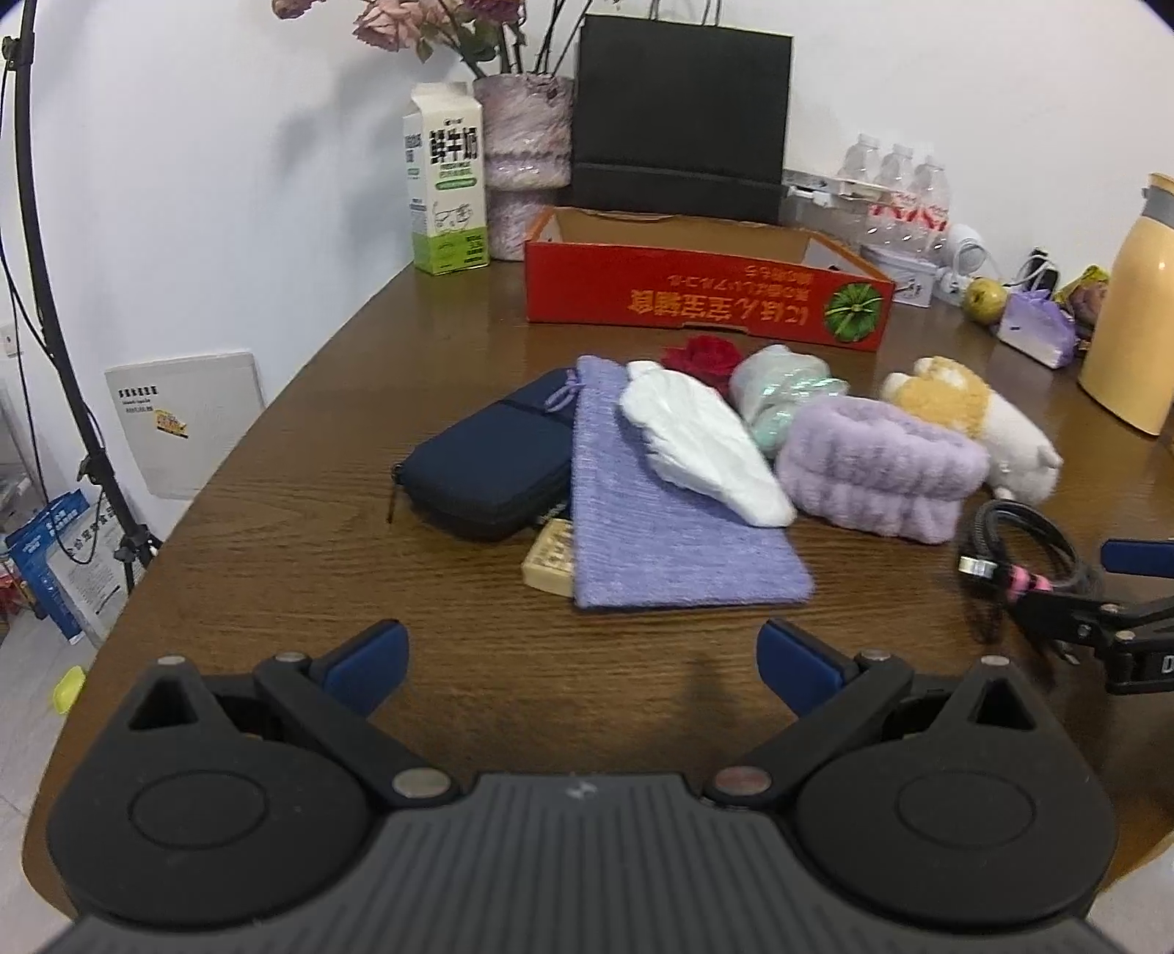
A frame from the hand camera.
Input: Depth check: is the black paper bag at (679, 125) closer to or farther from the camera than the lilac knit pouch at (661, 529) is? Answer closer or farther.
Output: farther
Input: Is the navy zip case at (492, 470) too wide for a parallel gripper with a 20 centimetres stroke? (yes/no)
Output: no
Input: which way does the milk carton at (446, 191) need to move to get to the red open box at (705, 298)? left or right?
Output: right
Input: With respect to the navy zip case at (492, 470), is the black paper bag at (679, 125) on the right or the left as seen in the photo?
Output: right
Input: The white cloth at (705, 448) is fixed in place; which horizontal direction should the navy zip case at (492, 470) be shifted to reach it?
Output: right
